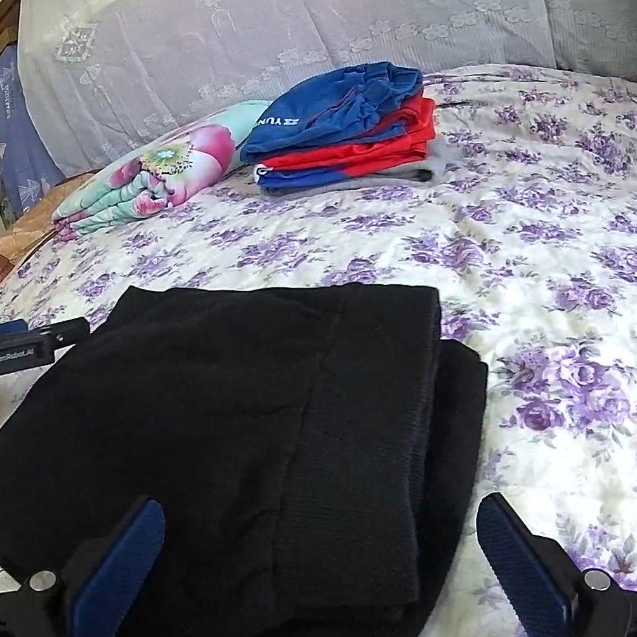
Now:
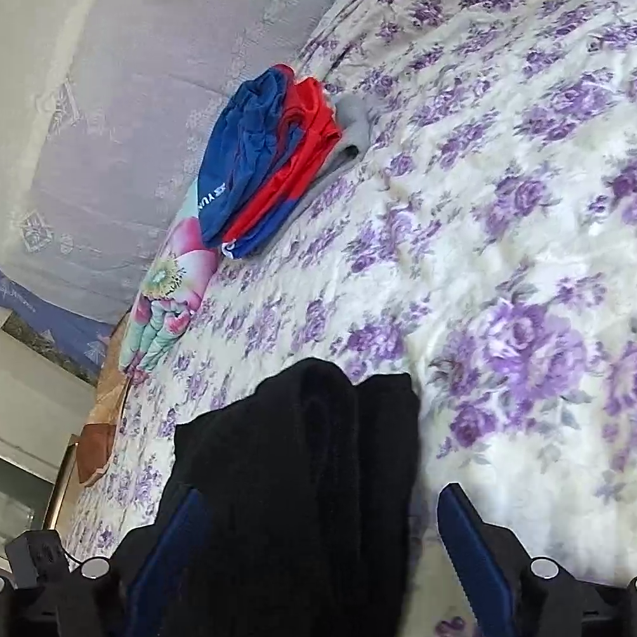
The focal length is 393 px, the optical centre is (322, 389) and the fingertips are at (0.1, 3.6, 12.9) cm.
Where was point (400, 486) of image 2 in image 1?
[480, 433]
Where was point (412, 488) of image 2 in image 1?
[476, 442]
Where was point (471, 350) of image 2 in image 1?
[543, 365]
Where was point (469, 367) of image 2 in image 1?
[539, 375]
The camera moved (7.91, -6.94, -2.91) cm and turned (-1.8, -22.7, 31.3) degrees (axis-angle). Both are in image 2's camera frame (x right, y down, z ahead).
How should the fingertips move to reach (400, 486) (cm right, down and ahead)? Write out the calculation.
In image 1: (480, 433)
Lens distortion: small
With the camera's turn undone = (480, 433) rotated by (1.8, 22.7, -31.3) degrees = (697, 267)
Disparity in x = 697 − 400 = 297 px
Pixels from centre = 697 − 322 = 375 px
Depth = (focal length × move right − pixels from centre × move ahead) ÷ disparity = (393 × 7.91 − 375 × (-2.91)) ÷ 297 = (3108.63 − (-1091.25)) ÷ 297 = 4199.88 ÷ 297 = 14.1 cm
Right of the camera ≈ 2.9 cm
Down from the camera ≈ 3.6 cm
From the fingertips = (right, down, depth) − fingertips = (2.9, 3.6, 14.1) − (0.1, 3.6, 12.9) = (2.8, 0.0, 1.2) cm
Between the fingers? maybe
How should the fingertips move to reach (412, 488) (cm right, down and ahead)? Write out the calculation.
In image 1: (476, 442)
Lens distortion: small
With the camera's turn undone = (476, 442) rotated by (1.8, 22.7, -31.3) degrees = (698, 280)
Disparity in x = 698 − 412 = 286 px
Pixels from centre = 698 − 322 = 376 px
Depth = (focal length × move right − pixels from centre × move ahead) ÷ disparity = (393 × 7.91 − 376 × (-2.91)) ÷ 286 = (3108.63 − (-1094.16)) ÷ 286 = 4202.79 ÷ 286 = 14.7 cm
Right of the camera ≈ 3.5 cm
Down from the camera ≈ 3.9 cm
From the fingertips = (right, down, depth) − fingertips = (3.5, 3.9, 14.7) − (0.1, 3.6, 12.9) = (3.4, 0.3, 1.8) cm
Between the fingers? no
